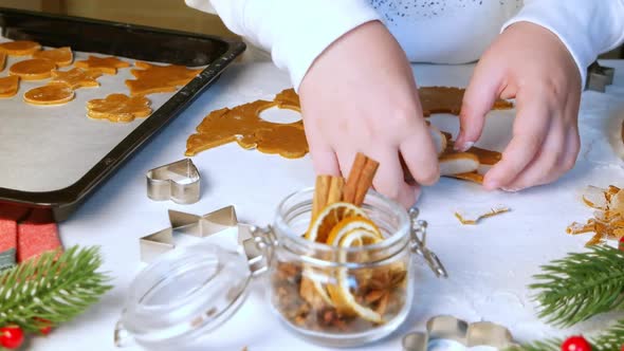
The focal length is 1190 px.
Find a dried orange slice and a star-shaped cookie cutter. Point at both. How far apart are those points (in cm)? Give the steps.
Dried orange slice: at (345, 280), depth ≈ 70.6 cm
Star-shaped cookie cutter: at (194, 229), depth ≈ 84.4 cm
Offset across the image ≈ 10.6 cm
Depth offset = 84.4 - 70.6 = 13.8 cm
Distance = sqrt(offset across the image^2 + depth offset^2) = sqrt(10.6^2 + 13.8^2) = 17.4 cm
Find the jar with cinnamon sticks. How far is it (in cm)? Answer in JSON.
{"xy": [344, 260], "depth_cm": 70.6}
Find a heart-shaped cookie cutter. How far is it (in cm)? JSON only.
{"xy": [175, 182], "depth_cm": 87.7}
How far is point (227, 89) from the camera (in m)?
1.113
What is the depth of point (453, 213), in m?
0.882
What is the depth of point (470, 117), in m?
0.916
